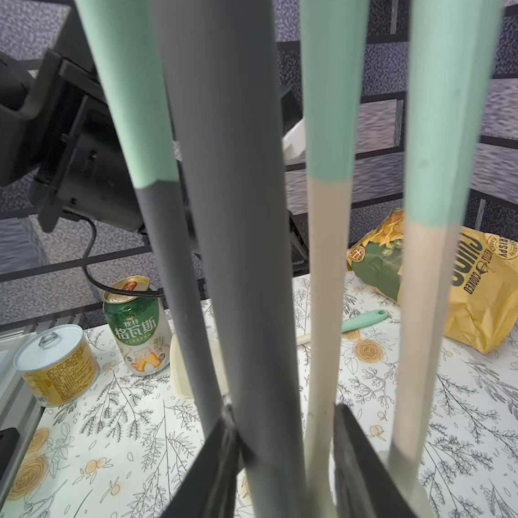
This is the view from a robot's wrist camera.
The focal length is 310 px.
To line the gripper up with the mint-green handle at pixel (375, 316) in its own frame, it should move 0.140 metres to the right and 0.205 metres down.
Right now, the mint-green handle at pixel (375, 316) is 0.396 metres from the gripper tips.
